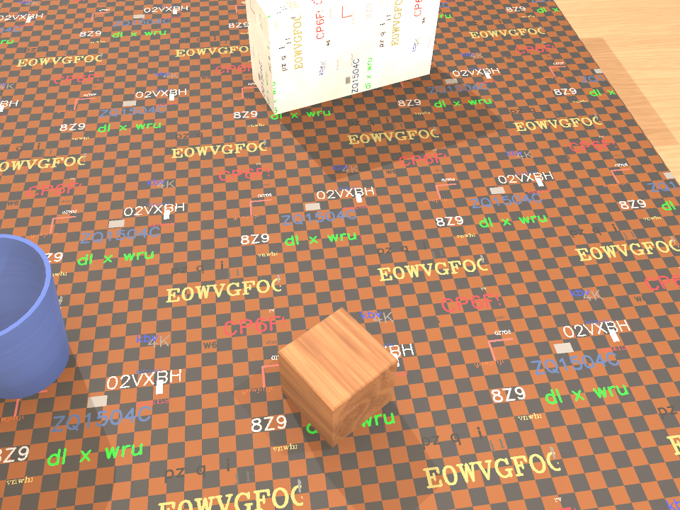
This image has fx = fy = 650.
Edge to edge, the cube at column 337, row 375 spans 7.1 centimetres.
